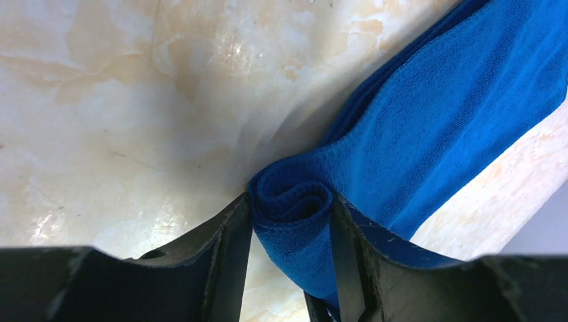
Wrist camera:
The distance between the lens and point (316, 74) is 13.0 cm.
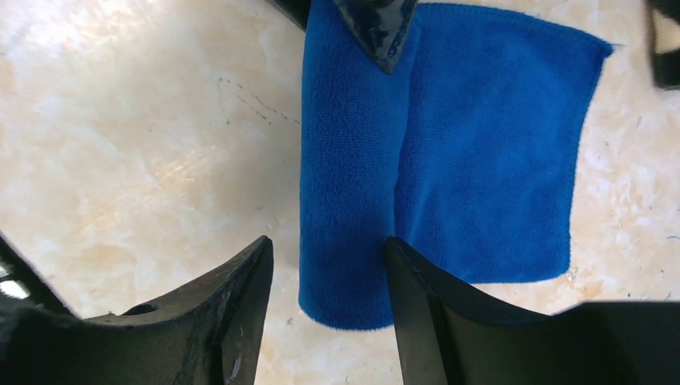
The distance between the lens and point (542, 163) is 20.7 cm.
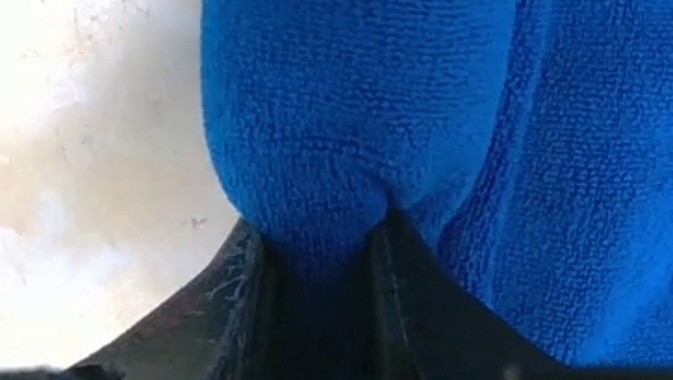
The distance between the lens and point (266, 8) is 11.6 cm.
